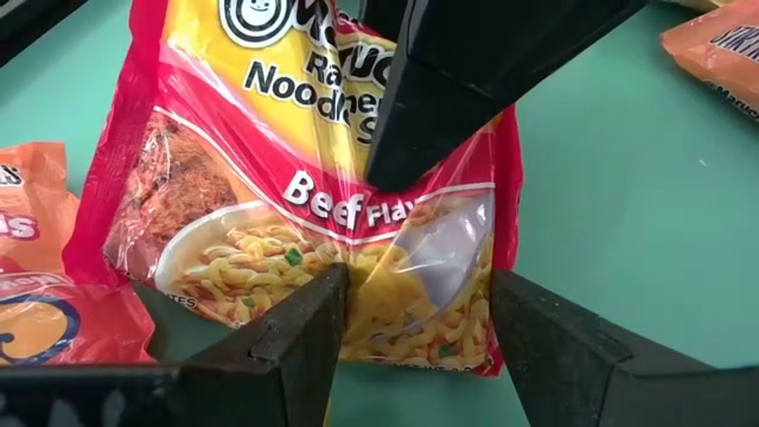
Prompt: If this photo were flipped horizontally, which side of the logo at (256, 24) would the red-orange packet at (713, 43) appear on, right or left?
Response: left

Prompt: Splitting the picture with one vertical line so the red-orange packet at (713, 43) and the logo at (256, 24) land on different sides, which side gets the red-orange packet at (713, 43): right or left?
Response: right

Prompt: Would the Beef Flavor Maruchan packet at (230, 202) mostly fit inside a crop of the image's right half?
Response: no

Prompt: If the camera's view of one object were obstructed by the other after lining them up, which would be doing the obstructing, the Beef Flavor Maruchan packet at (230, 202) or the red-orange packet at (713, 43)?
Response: the Beef Flavor Maruchan packet

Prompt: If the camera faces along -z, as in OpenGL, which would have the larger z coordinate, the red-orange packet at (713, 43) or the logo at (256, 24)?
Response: the logo

